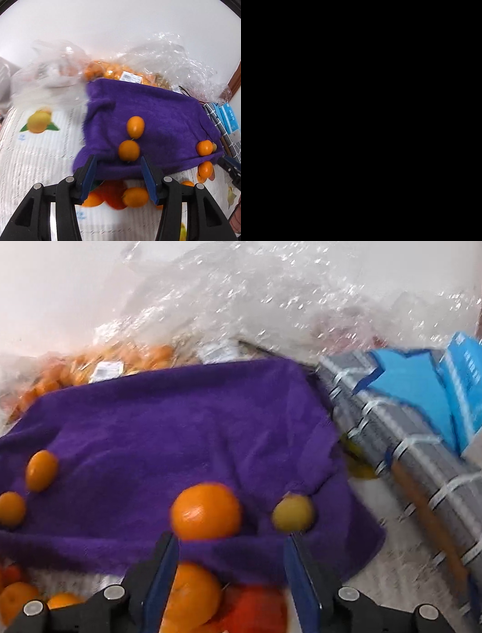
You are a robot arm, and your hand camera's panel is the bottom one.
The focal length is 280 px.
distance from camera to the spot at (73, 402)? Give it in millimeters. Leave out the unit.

302

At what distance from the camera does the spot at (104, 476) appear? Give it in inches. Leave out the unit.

9.0

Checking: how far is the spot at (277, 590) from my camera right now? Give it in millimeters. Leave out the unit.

152

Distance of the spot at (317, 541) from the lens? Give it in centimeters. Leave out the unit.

14.0

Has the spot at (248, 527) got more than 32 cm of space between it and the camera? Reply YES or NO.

NO

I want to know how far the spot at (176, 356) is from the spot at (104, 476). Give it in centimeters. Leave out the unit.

17.5

